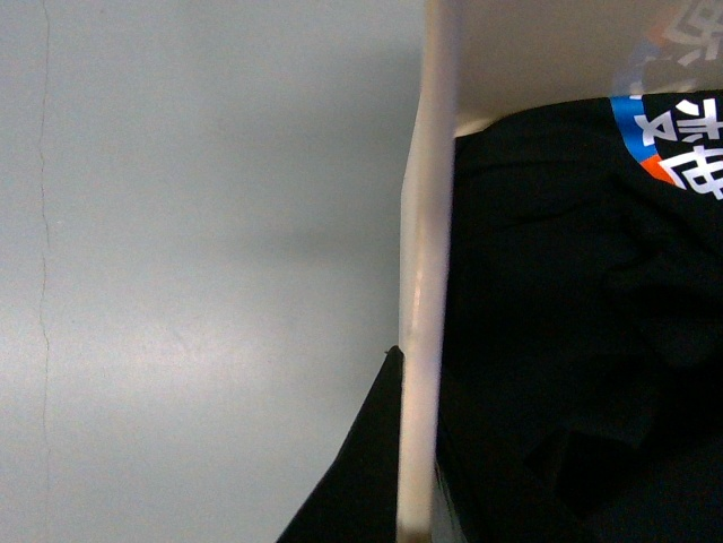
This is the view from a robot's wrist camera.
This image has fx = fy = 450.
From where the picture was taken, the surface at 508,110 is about twenty-four centimetres away.
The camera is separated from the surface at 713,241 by twenty-three centimetres.
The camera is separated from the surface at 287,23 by thirty-four centimetres.
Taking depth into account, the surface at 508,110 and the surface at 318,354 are twenty-one centimetres apart.
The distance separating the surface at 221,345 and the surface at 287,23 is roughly twenty-five centimetres.
